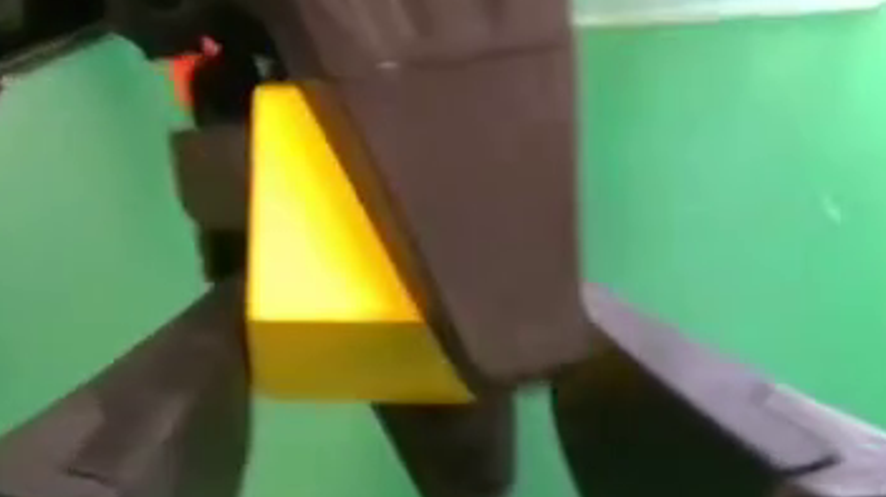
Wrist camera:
[request] How far apart sideways are the gripper tips and the yellow block seen at <342, 336>, and in what direction? Round it. Write numbers in words.
[reply] left one centimetre
